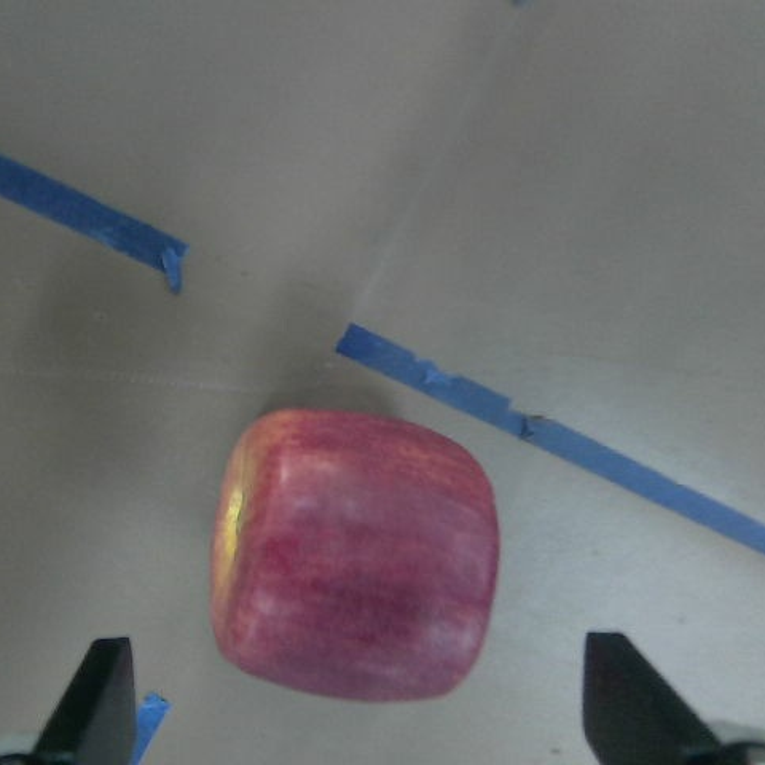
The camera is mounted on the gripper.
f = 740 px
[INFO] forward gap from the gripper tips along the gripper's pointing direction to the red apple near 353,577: 2.9 cm
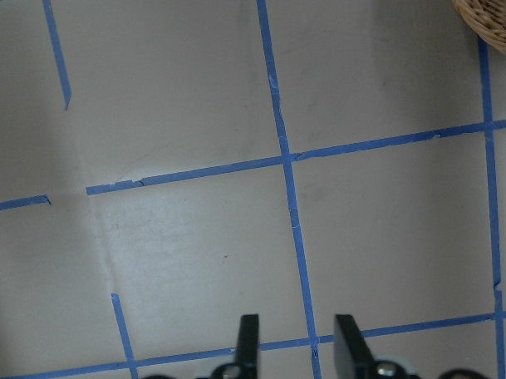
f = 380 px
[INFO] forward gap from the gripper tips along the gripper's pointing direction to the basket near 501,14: 27.7 cm
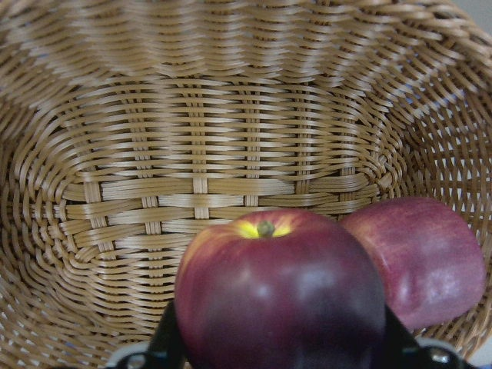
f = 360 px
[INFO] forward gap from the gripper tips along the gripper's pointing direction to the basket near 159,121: 6.1 cm
